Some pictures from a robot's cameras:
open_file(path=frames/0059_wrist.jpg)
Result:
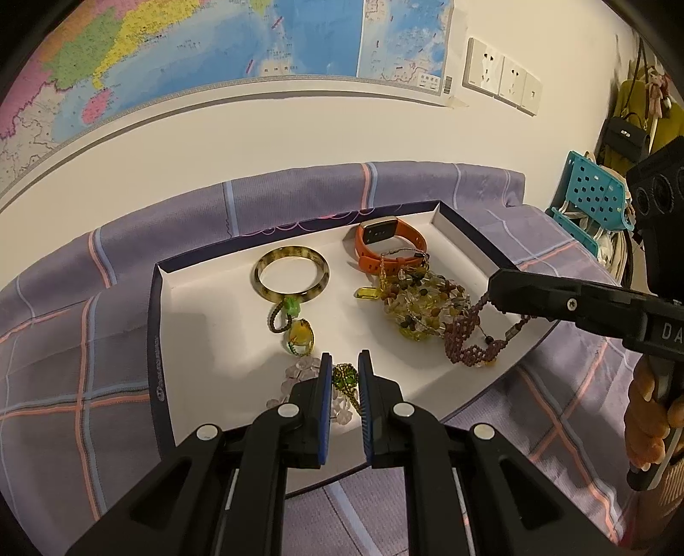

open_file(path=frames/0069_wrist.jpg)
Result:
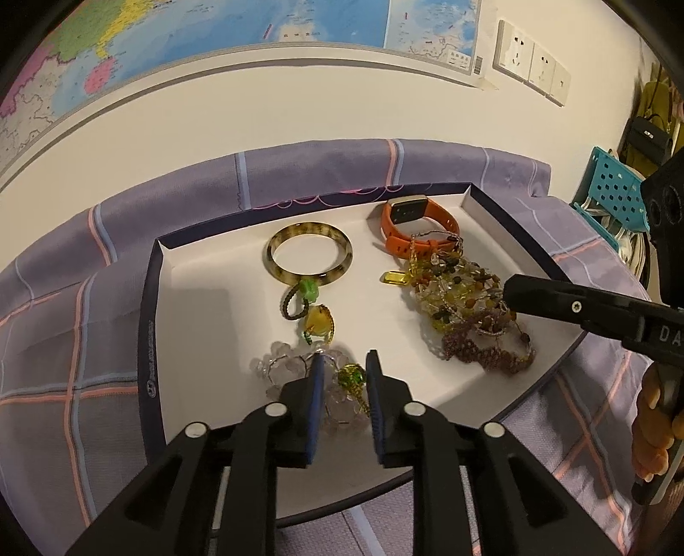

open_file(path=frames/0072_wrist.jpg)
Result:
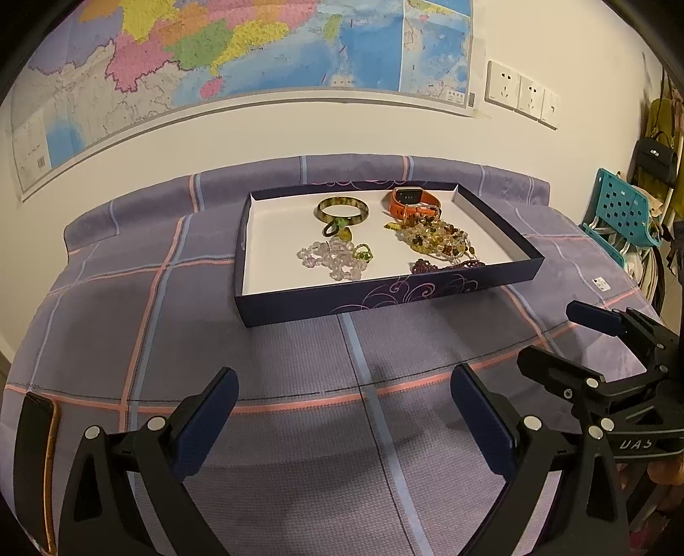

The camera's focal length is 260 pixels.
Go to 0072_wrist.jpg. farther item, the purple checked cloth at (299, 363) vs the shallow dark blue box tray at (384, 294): The shallow dark blue box tray
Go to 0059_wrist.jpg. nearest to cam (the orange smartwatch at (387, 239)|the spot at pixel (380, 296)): The spot at pixel (380, 296)
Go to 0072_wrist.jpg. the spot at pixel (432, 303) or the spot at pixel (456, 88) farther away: The spot at pixel (456, 88)
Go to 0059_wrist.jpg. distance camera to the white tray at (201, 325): 17.7 cm
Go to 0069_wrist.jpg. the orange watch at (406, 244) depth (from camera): 18.4 cm
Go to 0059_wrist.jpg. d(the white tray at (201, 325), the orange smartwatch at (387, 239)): 18.8 cm
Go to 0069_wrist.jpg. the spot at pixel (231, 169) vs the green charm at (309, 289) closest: The green charm at (309, 289)
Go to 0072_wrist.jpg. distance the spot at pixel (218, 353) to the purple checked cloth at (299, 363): 5.9 cm
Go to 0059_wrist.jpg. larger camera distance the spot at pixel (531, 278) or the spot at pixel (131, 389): The spot at pixel (131, 389)
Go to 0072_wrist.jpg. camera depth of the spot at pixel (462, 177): 41.4 cm
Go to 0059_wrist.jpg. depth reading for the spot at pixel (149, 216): 21.4 cm
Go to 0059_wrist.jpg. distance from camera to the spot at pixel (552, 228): 35.0 cm
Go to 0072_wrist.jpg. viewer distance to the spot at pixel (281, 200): 30.7 cm
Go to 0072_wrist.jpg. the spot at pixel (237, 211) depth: 31.4 cm
